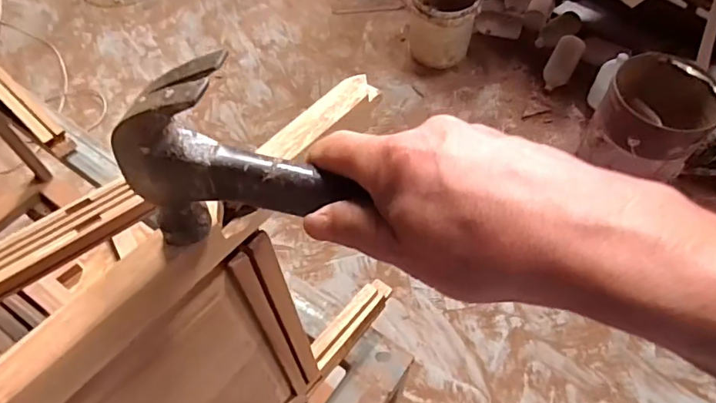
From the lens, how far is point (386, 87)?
1.810 metres

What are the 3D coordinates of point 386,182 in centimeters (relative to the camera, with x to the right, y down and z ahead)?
(1.1, -0.8, 20.8)

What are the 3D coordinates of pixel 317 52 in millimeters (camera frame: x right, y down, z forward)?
(-147, -549, 1899)

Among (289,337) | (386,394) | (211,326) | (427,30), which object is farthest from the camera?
(427,30)

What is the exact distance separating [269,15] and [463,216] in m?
1.984

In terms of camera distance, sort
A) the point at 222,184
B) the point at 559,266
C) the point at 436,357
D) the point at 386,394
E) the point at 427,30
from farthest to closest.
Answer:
the point at 427,30 > the point at 436,357 > the point at 386,394 > the point at 222,184 > the point at 559,266

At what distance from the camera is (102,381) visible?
0.309 metres

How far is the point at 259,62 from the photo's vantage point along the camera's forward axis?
1871 millimetres

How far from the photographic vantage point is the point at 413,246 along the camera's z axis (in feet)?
0.678

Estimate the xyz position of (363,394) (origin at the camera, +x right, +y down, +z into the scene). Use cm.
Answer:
(0.6, 22.4, 60.3)

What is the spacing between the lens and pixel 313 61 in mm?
1878

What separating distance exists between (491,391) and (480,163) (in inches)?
49.01

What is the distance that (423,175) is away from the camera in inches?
7.74

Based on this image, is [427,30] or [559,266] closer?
[559,266]

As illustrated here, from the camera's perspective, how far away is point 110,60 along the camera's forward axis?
1.876 metres

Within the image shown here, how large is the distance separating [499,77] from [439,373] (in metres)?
1.030

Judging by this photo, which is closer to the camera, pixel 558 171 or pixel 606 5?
pixel 558 171

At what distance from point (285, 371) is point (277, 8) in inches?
69.63

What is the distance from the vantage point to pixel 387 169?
0.207m

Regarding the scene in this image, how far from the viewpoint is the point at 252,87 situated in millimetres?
1810

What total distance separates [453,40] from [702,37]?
0.785 metres

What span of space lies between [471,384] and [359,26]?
4.333 feet

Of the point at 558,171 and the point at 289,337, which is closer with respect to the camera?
the point at 558,171
